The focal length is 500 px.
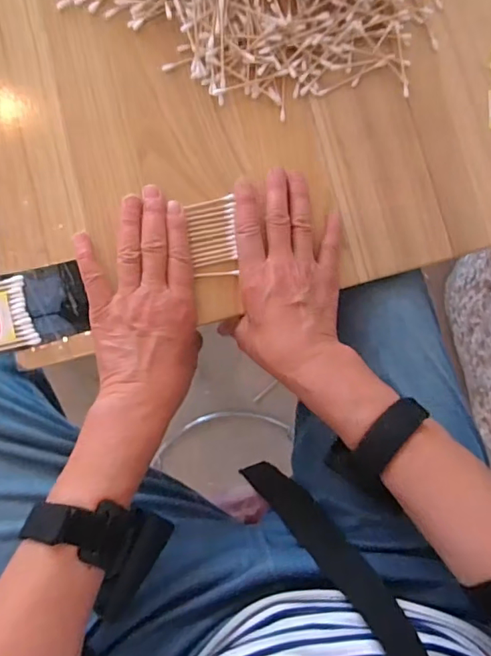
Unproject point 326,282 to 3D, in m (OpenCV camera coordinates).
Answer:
(0.067, -0.039, 0.412)

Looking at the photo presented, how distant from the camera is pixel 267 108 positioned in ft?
1.433

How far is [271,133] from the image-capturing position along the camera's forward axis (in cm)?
43.7

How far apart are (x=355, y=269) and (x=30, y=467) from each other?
0.318 m

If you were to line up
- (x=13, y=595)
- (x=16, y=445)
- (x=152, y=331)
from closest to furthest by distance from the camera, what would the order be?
(x=13, y=595)
(x=152, y=331)
(x=16, y=445)

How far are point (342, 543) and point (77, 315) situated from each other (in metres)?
0.274

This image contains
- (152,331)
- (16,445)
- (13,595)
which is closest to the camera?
(13,595)

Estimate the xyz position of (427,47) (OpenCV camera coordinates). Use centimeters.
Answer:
(17.2, -26.5, 45.4)

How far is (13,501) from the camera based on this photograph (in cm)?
40.2

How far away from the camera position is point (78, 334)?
1.350 feet

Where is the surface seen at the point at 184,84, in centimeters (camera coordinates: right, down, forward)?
(-5.4, -21.6, 43.1)

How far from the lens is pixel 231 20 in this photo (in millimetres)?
423

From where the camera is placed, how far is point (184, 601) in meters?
0.379

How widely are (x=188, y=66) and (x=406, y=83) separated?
19.9 centimetres

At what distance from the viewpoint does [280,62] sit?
1.413ft

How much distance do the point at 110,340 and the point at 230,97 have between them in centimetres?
23.7

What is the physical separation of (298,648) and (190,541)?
0.423ft

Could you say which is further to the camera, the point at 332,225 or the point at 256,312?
the point at 332,225

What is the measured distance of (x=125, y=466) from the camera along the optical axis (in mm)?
341

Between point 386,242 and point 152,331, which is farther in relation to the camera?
point 386,242

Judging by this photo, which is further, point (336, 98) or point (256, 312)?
point (336, 98)

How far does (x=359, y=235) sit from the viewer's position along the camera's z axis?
44.2cm

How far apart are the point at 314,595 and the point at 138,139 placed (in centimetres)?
37.8
